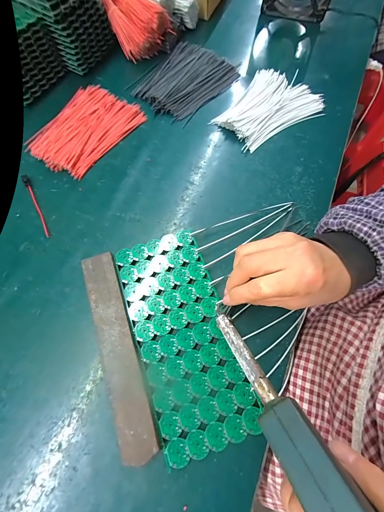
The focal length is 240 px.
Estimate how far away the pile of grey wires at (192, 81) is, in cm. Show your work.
Endpoints: (155, 112), (215, 52)
Physical size ≈ 13.9 cm
Size in pixels = √((215 - 155)² + (112 - 52)²) = 85 px
Depth = focal length × physical size / size in pixels = 240 × 13.9 / 85 = 39.2 cm
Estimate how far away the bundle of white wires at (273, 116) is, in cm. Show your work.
Endpoints: (305, 84), (242, 151)
Physical size ≈ 13.9 cm
Size in pixels = √((305 - 242)² + (151 - 84)²) = 92 px
Depth = focal length × physical size / size in pixels = 240 × 13.9 / 92 = 36.3 cm
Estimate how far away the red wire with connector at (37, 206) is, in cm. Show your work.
Endpoints: (23, 174), (50, 236)
Physical size ≈ 8.9 cm
Size in pixels = √((50 - 23)² + (236 - 174)²) = 68 px
Depth = focal length × physical size / size in pixels = 240 × 8.9 / 68 = 31.4 cm
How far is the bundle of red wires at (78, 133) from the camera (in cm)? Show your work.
Endpoints: (52, 170), (123, 100)
Physical size ≈ 14.9 cm
Size in pixels = √((123 - 52)² + (170 - 100)²) = 100 px
Depth = focal length × physical size / size in pixels = 240 × 14.9 / 100 = 35.8 cm
